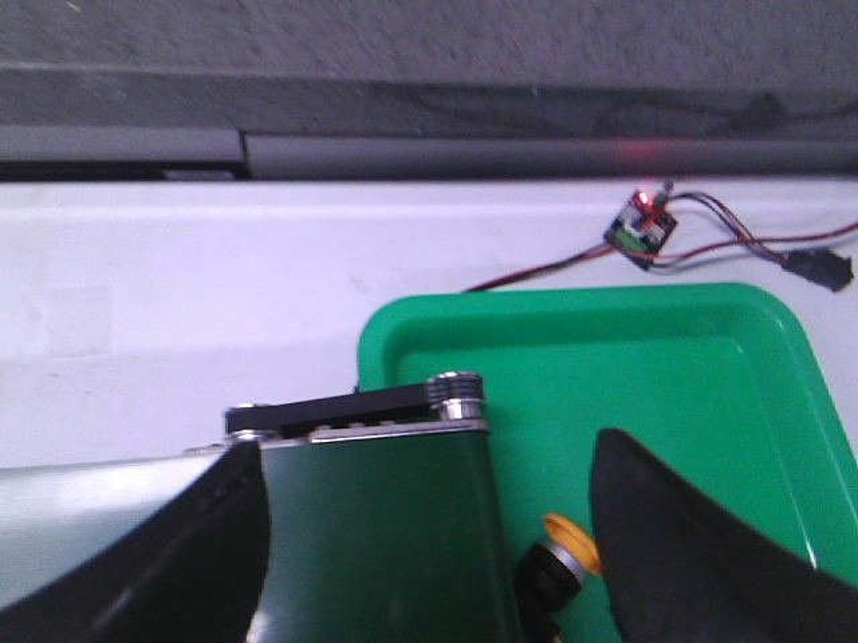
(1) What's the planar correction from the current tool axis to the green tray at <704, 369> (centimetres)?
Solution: It's 16.1 centimetres right and 10.2 centimetres down in the gripper's frame.
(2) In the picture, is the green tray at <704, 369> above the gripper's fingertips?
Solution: Yes.
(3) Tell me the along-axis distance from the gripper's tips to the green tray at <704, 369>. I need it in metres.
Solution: 0.259 metres more.
